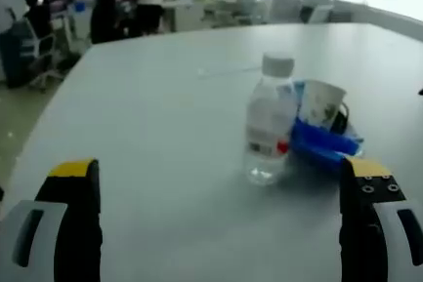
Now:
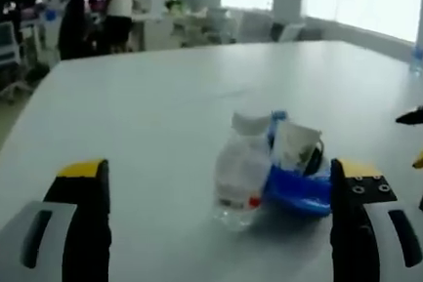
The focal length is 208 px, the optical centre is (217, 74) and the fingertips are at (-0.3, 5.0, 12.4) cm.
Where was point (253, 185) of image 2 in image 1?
[281, 130]
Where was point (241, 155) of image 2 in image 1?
[270, 101]
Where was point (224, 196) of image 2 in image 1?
[254, 140]
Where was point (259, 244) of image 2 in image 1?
[285, 197]
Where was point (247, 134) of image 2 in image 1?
[276, 75]
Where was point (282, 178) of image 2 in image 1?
[309, 131]
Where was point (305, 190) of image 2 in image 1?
[331, 145]
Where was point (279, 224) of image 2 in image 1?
[306, 179]
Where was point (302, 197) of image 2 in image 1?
[328, 149]
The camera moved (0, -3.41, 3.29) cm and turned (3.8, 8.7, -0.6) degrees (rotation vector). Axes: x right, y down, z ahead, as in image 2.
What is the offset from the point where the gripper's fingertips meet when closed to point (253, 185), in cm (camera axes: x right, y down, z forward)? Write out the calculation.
Match in image 1: (281, 130)
Lens distortion: too large to triangulate
Depth by eye ≈ 17.5 cm
Right of the camera ≈ 3.4 cm
Down from the camera ≈ 10.6 cm
Offset = (right, down, depth) - fingertips = (3.4, 10.6, 17.5) - (-0.3, 5.0, 12.4) = (3.7, 5.6, 5.1) cm
If I closed now, would that point be between the fingertips? no
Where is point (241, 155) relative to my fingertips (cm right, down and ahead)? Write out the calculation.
Match in image 1: (270, 101)
Lens distortion: too large to triangulate
Depth by eye ≈ 16.8 cm
Right of the camera ≈ 2.0 cm
Down from the camera ≈ 7.0 cm
Offset = (right, down, depth) - fingertips = (2.0, 7.0, 16.8) - (-0.3, 5.0, 12.4) = (2.3, 2.0, 4.4) cm
If I closed now, would that point be between the fingertips? no
